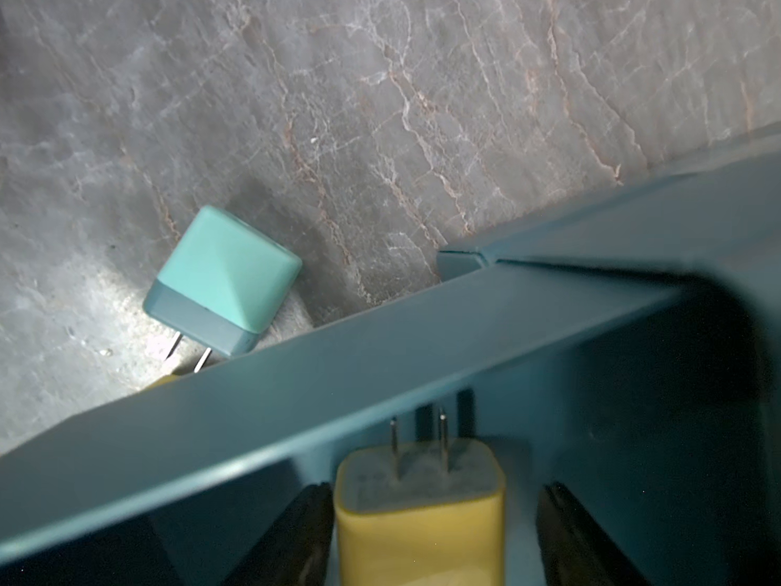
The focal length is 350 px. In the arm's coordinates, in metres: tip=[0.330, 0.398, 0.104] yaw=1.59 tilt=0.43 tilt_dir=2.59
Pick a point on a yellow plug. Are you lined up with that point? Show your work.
Yellow plug: pixel (418, 502)
Going straight down, the gripper lands at: (436, 501)
Offset right in the picture ≈ -0.007 m
Offset up in the picture ≈ 0.009 m
Picture right, in the arm's axes = (cos(yaw), sin(yaw)) = (cos(1.59), sin(1.59)) = (-0.019, 1.000)
Picture up, in the arm's axes = (-sin(yaw), cos(yaw)) = (-1.000, -0.019)
Move = offset right · picture right + offset up · picture up = -0.007 · (-0.019, 1.000) + 0.009 · (-1.000, -0.019) = (-0.009, -0.007) m
New position = tip + move = (0.330, 0.398) + (-0.009, -0.007) = (0.321, 0.391) m
Distance to move = √((-0.009)² + (-0.007)²) = 0.011 m
Lined up (within 0.02 m)? 0.011 < 0.02, so yes
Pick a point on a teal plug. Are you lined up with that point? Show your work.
Teal plug: pixel (225, 278)
Going straight down, the gripper lands at: (436, 501)
Offset right in the picture ≈ -0.069 m
Offset up in the picture ≈ 0.053 m
Picture right, in the arm's axes = (cos(yaw), sin(yaw)) = (cos(1.59), sin(1.59)) = (-0.019, 1.000)
Picture up, in the arm's axes = (-sin(yaw), cos(yaw)) = (-1.000, -0.019)
Move = offset right · picture right + offset up · picture up = -0.069 · (-0.019, 1.000) + 0.053 · (-1.000, -0.019) = (-0.052, -0.070) m
New position = tip + move = (0.330, 0.398) + (-0.052, -0.070) = (0.278, 0.328) m
Distance to move = √((-0.052)² + (-0.070)²) = 0.087 m
Lined up (within 0.02 m)? 0.087 ≥ 0.02, so no
